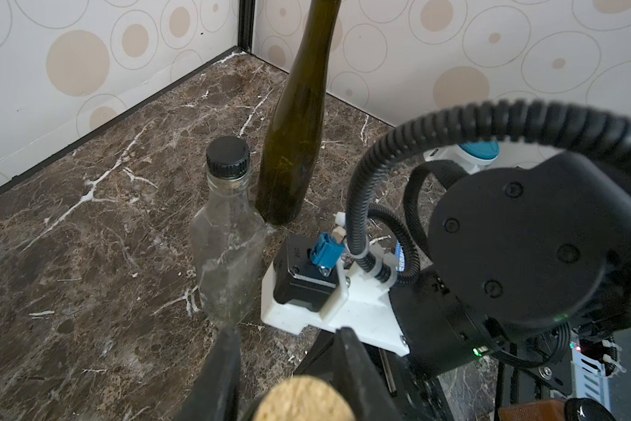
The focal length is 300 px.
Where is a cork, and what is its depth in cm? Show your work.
Location: (300, 411)
Edge pixels: (256, 410), (351, 410)
Span in the image = 351 − 256 = 95 px
Actual span ≈ 2.0 cm
Distance from the camera = focal length × actual span ÷ span in the image = 300 × 2.0 ÷ 95 = 6.3 cm
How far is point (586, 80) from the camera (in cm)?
52.6
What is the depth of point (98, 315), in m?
0.37
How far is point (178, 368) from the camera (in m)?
0.35
